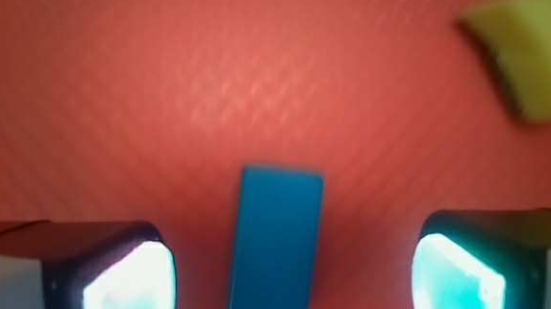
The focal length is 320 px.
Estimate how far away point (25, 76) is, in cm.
11.7
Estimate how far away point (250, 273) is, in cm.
11.0
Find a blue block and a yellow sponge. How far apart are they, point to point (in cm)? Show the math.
Blue block: pixel (277, 225), depth ≈ 11.1 cm
Yellow sponge: pixel (534, 33), depth ≈ 11.3 cm
Offset in the image plane ≈ 12.1 cm
Depth offset = 11.3 − 11.1 = 0.2 cm
Straight-line distance = √(offset in the image plane² + depth offset²) = √(12.1² + 0.2²) = 12.1 cm
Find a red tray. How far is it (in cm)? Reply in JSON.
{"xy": [184, 37], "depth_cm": 12.5}
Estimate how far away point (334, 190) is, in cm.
12.8
